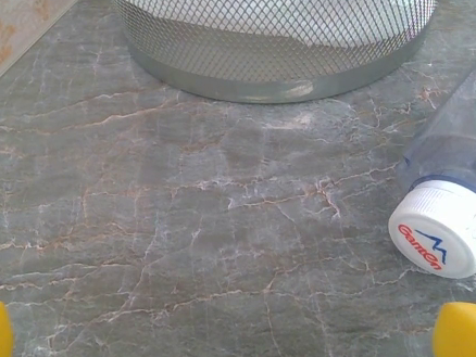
Which side of the gripper jaws is the white cap at pixel (442, 226) on in the image, right or left?
right
If we drive the gripper forward 3 centimeters, do the fingertips go past the point where they'd be even with the white cap at pixel (442, 226)?
no
